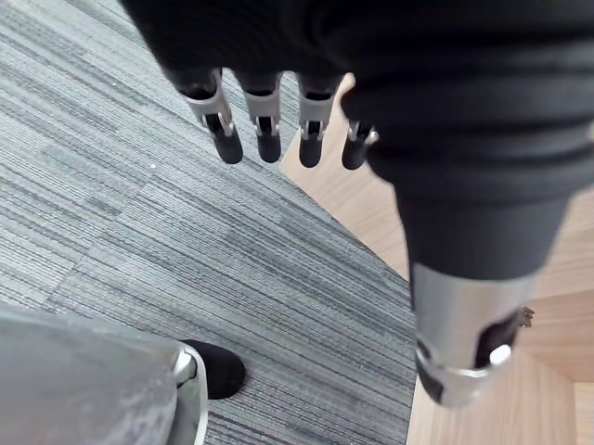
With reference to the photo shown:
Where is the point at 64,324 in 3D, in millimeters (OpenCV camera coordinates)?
(-118, 47, 137)

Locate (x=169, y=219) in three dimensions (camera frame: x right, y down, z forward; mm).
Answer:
(-220, -17, 457)

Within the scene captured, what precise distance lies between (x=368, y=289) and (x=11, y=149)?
2.038ft

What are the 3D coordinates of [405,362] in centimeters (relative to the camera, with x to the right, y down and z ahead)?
(19.1, 25.3, 53.0)

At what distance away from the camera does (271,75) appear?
9.0 cm

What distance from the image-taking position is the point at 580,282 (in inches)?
13.83

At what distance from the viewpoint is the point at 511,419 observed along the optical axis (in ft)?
1.61

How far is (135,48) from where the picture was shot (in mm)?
554

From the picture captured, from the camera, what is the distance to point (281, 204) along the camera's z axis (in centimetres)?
54.9

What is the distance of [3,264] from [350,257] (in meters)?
0.52

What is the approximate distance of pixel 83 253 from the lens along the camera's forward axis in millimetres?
396

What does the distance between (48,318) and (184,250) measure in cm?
32.3

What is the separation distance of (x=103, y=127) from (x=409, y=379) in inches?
27.63

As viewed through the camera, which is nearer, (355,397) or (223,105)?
(223,105)

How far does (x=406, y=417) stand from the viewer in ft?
1.62

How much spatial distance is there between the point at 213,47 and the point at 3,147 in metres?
0.54

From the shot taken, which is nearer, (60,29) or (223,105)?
(223,105)

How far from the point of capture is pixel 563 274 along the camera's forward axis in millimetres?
355

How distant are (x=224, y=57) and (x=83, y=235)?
45.4 centimetres

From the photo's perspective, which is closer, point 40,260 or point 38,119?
point 40,260

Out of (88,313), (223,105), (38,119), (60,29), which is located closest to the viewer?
(223,105)

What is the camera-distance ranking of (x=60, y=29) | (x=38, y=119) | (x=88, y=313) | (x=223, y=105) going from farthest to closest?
1. (x=60, y=29)
2. (x=38, y=119)
3. (x=88, y=313)
4. (x=223, y=105)

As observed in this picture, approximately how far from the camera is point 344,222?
509mm
